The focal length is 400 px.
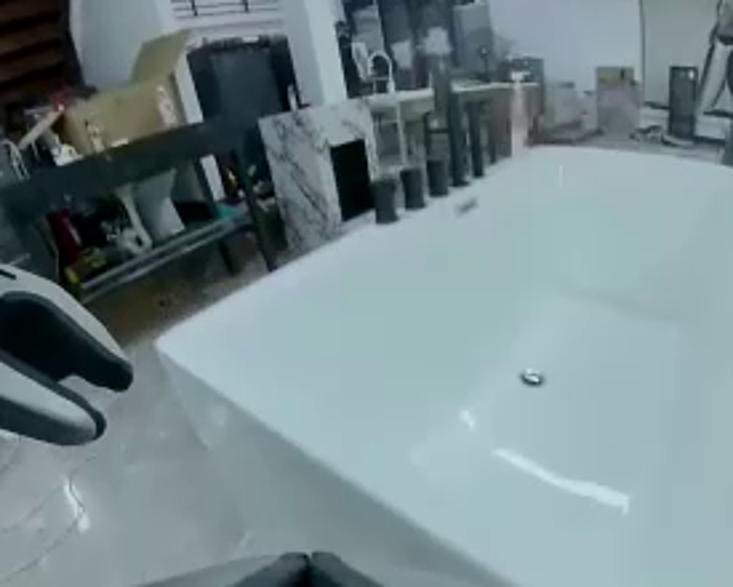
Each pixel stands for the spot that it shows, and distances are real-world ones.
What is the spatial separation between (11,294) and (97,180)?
1.37 metres

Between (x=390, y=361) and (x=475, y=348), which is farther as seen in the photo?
(x=475, y=348)

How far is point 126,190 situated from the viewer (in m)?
1.62

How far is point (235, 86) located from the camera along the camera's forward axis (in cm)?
235.8

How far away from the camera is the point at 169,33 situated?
1.90 m

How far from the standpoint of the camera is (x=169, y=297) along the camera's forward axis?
2074 mm

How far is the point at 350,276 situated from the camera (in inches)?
27.18

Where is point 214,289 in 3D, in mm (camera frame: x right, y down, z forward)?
(-840, -37, 2143)

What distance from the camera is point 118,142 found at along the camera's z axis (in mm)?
1626

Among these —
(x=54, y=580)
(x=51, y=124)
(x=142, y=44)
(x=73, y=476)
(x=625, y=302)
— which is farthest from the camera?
(x=142, y=44)

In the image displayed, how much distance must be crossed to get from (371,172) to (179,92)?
3.851 ft

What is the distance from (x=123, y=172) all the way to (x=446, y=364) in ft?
4.29

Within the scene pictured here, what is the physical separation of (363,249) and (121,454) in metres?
1.02

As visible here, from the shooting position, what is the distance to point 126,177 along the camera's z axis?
1336 millimetres

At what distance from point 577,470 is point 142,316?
2.04 metres

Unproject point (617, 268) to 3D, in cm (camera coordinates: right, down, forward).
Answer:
(83.5, -10.2, 127.9)

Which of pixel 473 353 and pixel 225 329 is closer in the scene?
pixel 225 329

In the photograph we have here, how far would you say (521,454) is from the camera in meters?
0.83

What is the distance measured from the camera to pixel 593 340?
3.746 feet

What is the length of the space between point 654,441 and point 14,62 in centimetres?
424.2

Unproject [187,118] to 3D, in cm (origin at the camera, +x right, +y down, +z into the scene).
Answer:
(-99.3, -103.9, 213.3)

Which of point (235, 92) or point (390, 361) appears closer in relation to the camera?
point (390, 361)

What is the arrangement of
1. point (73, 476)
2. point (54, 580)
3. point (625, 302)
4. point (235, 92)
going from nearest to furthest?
point (54, 580)
point (73, 476)
point (625, 302)
point (235, 92)
